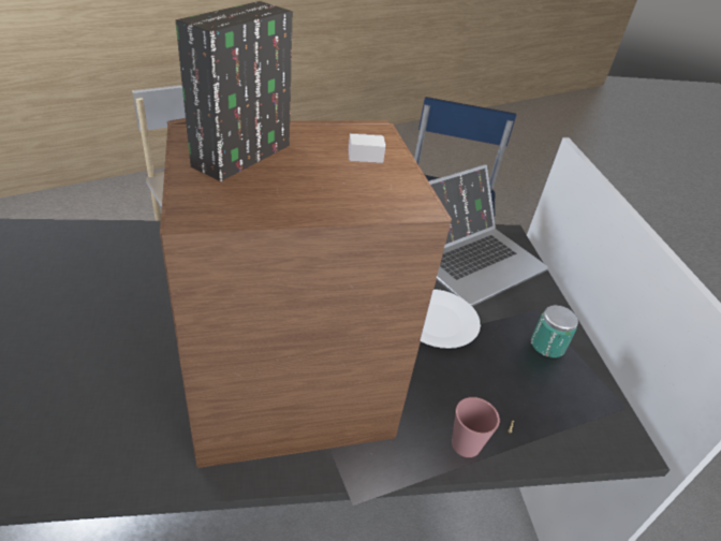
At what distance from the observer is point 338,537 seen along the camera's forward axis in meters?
1.755

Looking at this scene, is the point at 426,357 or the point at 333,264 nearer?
the point at 333,264

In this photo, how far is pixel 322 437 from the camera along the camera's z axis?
108.2 cm

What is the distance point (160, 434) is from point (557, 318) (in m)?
0.945

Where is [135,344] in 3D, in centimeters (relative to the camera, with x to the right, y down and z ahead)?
(-52.7, 17.2, 127.0)

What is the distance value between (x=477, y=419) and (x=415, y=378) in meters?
0.188

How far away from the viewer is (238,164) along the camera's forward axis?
32.57 inches

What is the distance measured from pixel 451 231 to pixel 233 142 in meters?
1.004

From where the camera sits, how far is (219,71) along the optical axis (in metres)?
0.713

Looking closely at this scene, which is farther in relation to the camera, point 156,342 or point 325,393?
point 156,342

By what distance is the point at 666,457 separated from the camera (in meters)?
1.232

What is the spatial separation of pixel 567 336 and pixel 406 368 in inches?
20.95

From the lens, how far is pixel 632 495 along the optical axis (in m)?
1.349

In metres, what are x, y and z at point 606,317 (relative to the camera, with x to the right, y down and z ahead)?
(0.658, 0.125, 1.449)

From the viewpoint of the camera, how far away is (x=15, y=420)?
108.8 centimetres

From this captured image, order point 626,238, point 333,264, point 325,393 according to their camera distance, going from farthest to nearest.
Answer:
1. point 626,238
2. point 325,393
3. point 333,264

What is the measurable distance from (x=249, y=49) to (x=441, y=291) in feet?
3.033

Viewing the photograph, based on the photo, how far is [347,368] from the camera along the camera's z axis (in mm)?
960

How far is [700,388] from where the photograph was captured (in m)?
1.137

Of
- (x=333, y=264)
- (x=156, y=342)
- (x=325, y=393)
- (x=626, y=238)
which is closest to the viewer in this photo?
(x=333, y=264)

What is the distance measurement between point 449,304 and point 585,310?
1.330 ft

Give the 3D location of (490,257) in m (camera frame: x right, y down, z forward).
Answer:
(0.400, -0.041, 1.662)
